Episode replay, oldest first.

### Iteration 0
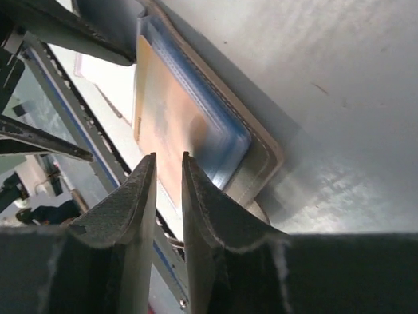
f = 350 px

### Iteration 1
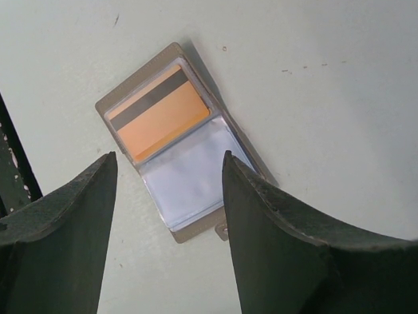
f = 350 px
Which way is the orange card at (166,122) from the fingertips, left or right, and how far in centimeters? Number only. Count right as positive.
-0.3

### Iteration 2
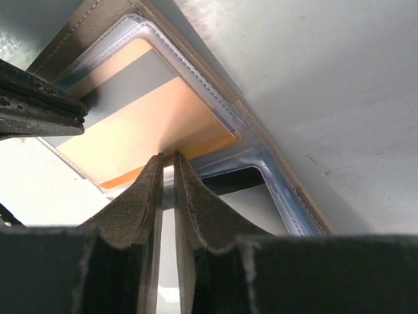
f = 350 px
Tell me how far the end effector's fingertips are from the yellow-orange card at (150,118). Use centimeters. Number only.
2.4
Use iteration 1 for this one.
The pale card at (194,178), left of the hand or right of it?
right
